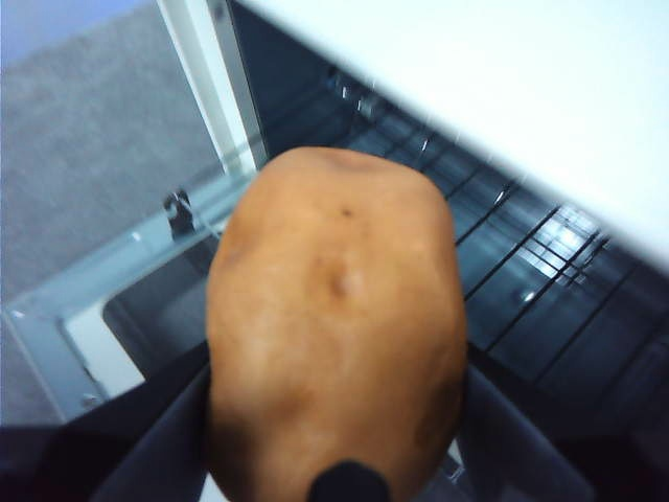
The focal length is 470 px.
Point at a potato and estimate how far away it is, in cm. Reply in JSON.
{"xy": [335, 325], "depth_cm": 8.3}
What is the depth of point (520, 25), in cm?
12.4
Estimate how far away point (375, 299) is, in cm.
8.5
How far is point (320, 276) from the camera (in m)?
0.09
